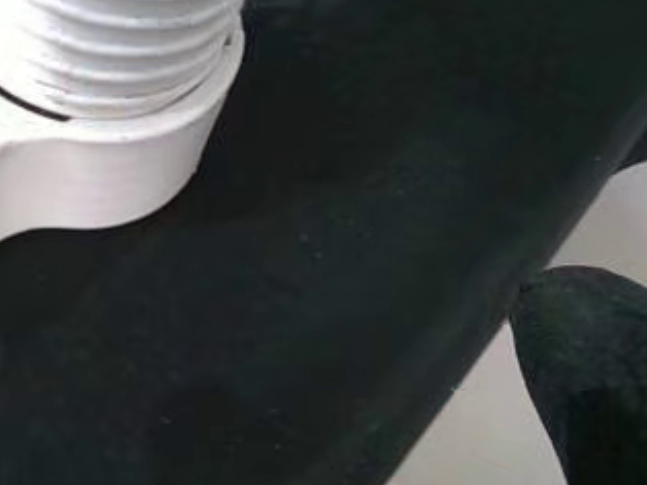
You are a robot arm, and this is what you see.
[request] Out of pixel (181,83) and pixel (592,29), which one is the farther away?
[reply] pixel (592,29)
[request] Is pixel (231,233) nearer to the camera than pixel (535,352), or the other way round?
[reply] pixel (535,352)
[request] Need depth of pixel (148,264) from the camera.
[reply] around 204 mm
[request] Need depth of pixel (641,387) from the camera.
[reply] around 80 mm
